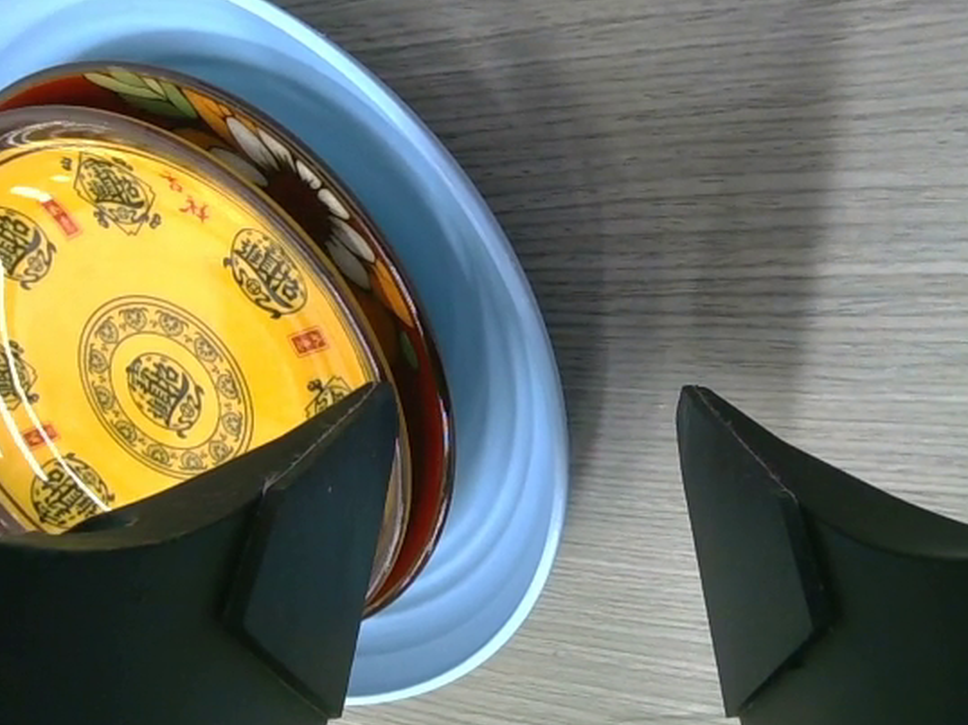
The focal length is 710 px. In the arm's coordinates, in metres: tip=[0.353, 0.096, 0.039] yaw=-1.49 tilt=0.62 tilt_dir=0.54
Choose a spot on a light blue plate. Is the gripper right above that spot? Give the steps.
Light blue plate: at (58, 9)
Spot straight below the gripper: (540, 390)
Gap right in the image ≈ -0.107 m
Gap up in the image ≈ 0.079 m
Image right, in the arm's axes = (cos(yaw), sin(yaw)) = (cos(-1.49), sin(-1.49)) = (0.081, -0.997)
Image up, in the arm's axes = (-sin(yaw), cos(yaw)) = (0.997, 0.081)
Move = gap right · image right + gap up · image up = -0.107 · (0.081, -0.997) + 0.079 · (0.997, 0.081) = (0.070, 0.113) m
Target = tip + move = (0.353, 0.096) + (0.070, 0.113) = (0.423, 0.209) m
Length of the move = √(0.070² + 0.113²) = 0.133 m
Lined up (within 0.02 m)? 0.133 ≥ 0.02, so no
